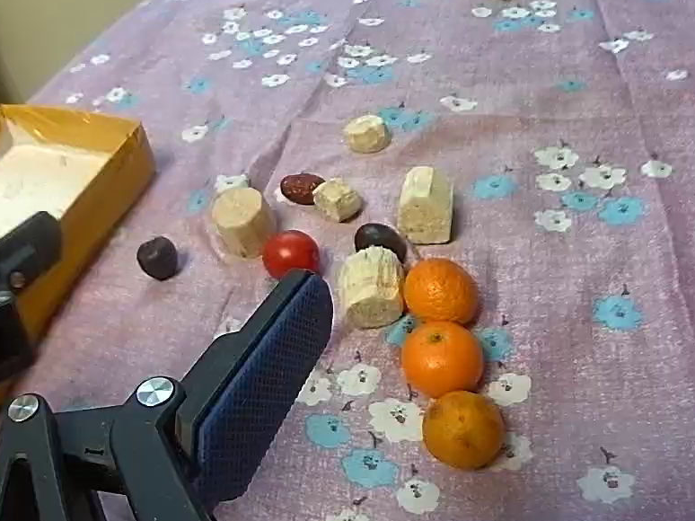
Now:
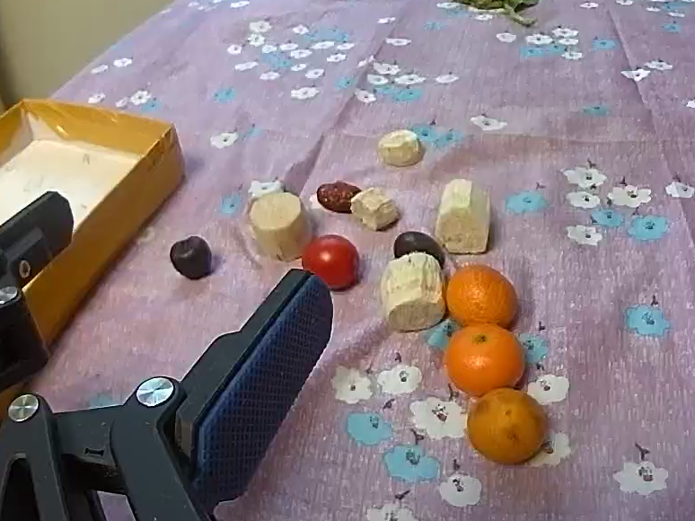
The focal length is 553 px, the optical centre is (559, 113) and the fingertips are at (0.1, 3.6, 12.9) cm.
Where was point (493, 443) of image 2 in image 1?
[446, 449]
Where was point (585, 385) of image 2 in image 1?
[549, 384]
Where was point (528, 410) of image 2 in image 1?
[483, 415]
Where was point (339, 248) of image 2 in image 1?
[299, 243]
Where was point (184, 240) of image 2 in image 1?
[150, 240]
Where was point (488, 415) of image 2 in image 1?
[441, 420]
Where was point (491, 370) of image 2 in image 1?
[447, 371]
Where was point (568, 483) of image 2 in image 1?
[529, 489]
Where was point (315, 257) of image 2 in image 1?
[275, 253]
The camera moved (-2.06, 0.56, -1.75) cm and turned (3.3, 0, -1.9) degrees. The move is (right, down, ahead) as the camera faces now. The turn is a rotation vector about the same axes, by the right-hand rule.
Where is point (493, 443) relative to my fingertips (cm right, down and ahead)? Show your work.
Same point in image 1: (446, 449)
Lens distortion: too large to triangulate
Depth ~ 18.4 cm
Right of the camera ~ -2.5 cm
Down from the camera ~ 12.7 cm
From the fingertips = (right, down, depth) - fingertips = (-2.5, 12.7, 18.4) - (0.1, 3.6, 12.9) = (-2.6, 9.1, 5.5) cm
Between the fingers? no
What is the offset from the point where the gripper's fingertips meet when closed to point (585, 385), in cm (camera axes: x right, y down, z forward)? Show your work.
Same point in image 1: (549, 384)
Lens distortion: too large to triangulate
Depth ~ 23.0 cm
Right of the camera ~ 1.2 cm
Down from the camera ~ 12.4 cm
From the fingertips = (right, down, depth) - fingertips = (1.2, 12.4, 23.0) - (0.1, 3.6, 12.9) = (1.1, 8.8, 10.1) cm
Between the fingers? no
